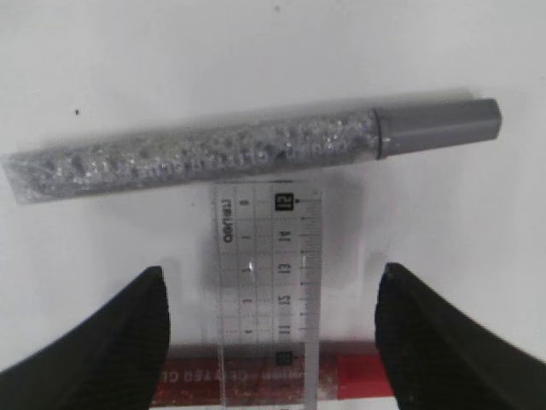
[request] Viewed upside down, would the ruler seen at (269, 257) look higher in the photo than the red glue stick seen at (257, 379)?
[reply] no
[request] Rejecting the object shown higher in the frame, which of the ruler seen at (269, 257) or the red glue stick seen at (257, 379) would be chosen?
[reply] the red glue stick
